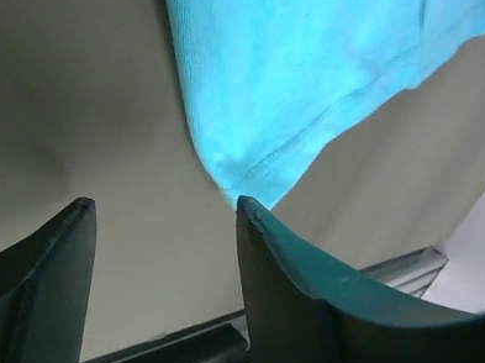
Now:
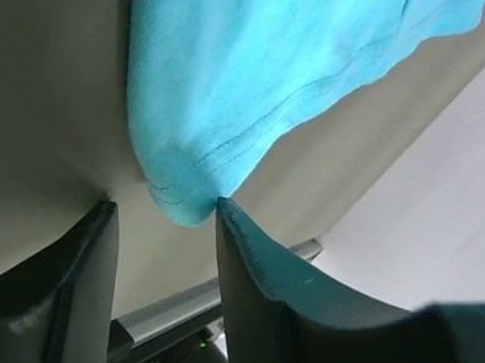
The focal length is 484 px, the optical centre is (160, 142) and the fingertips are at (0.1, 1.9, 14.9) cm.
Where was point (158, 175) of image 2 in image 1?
[221, 181]
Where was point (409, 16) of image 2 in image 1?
[429, 28]
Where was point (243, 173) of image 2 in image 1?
[296, 174]
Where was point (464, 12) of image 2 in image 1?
out of view
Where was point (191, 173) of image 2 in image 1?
[249, 177]
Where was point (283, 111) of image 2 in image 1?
[324, 121]
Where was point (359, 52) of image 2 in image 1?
[388, 64]
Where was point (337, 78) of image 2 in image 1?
[370, 89]
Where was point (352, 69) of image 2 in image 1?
[385, 79]
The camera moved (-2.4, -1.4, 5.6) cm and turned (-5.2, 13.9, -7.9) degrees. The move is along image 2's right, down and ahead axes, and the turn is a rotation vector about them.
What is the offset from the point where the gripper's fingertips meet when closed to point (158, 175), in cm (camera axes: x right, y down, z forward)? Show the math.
Same point in image 1: (221, 181)
Lens distortion: small
Corrected for the turn = (221, 181) rotated by (5.2, -13.9, 7.9) degrees = (100, 137)
Parallax in x = 100 − 158 = -58 px
Pixels from centre = 100 − 160 = -60 px
Depth = (focal length × move right − pixels from centre × move ahead) / parallax = (484 × (-2.4) − (-60) × 5.6) / (-58) = (-1161.6 − (-336)) / (-58) = -825.6 / (-58) = 14.2 cm
Right of the camera = (x − centre x) × depth / focal length = (158 − 160) × 14.2 / 484 = -0.1 cm
Down from the camera = (y − centre y) × depth / focal length = (175 − 142) × 14.2 / 484 = 1.0 cm
Offset = (right, down, depth) − fingertips = (-0.1, 1.0, 14.2) − (0.1, 1.9, 14.9) = (-0.2, -0.9, -0.7) cm
Would the fingertips close on that exact spot? maybe
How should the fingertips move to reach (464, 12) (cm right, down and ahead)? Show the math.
Same point in image 1: out of view, so can't triangulate
Depth ≈ 22.7 cm
Right of the camera ≈ 14.5 cm
Down from the camera ≈ -6.2 cm
Offset = (right, down, depth) − fingertips = (14.5, -6.2, 22.7) − (0.1, 1.9, 14.9) = (14.4, -8.1, 7.8) cm
Would the fingertips close on that exact spot? no
